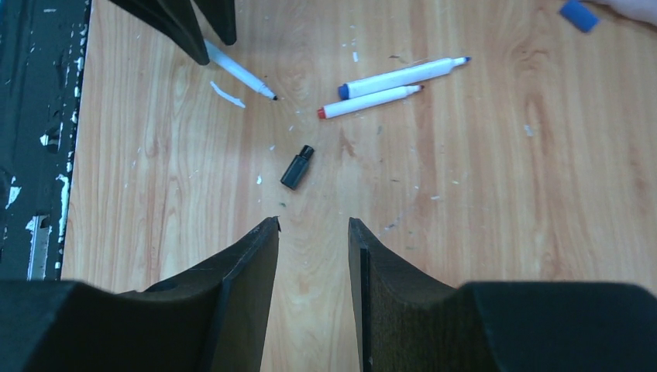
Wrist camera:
(1) Shove the blue-ended pen near (403, 76) away from the short black pen cap near (297, 167): does it go left or right in this picture?
Solution: right
(2) Suppose the picture is mirrored top-to-bottom. Is the blue-purple cap near (579, 15) then to the right or left of the short black pen cap near (297, 167)?
Solution: right
(3) In a horizontally flipped copy of this photo, which side would the blue-purple cap near (579, 15) be on compared with the blue-ended pen near (403, 76), left or right?
Solution: left
